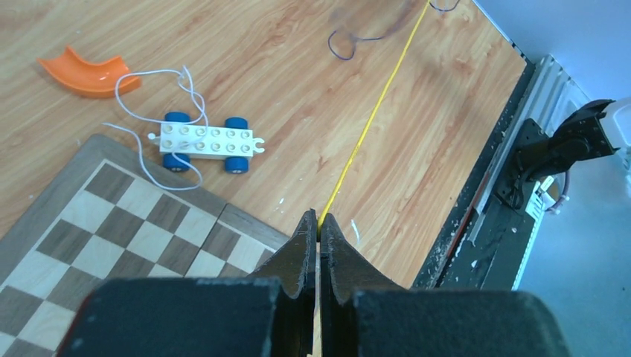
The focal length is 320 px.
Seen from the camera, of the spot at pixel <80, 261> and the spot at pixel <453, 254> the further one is the spot at pixel <453, 254>.
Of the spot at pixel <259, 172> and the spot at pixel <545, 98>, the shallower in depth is the spot at pixel <259, 172>.
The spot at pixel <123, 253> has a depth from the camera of 11.6 in.
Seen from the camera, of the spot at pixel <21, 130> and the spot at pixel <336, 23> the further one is the spot at pixel <336, 23>.
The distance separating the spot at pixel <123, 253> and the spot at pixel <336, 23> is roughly 16.5 in.
